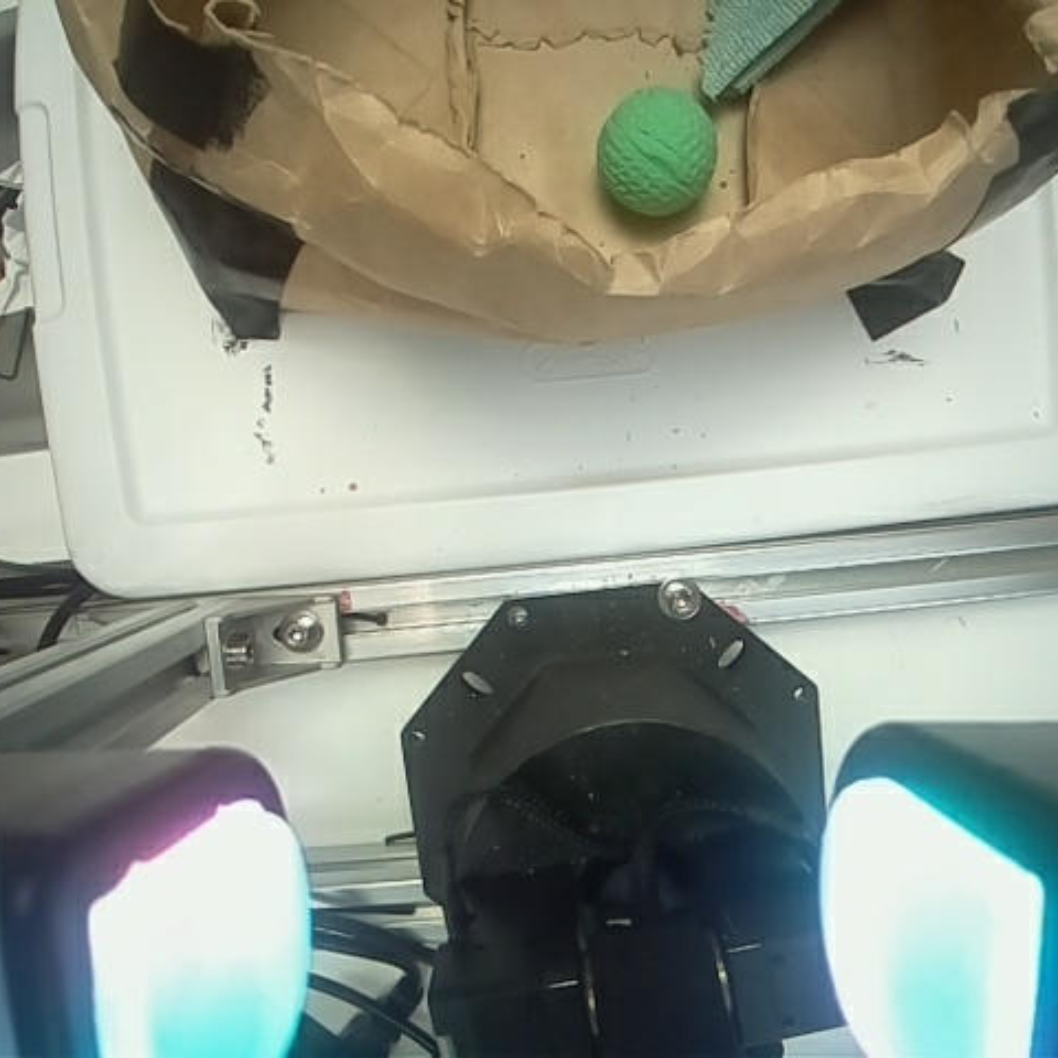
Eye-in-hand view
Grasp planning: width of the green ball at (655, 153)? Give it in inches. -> 1.6
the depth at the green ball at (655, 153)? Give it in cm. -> 23.8
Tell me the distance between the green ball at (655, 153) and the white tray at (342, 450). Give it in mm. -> 151
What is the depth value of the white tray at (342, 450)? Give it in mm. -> 272
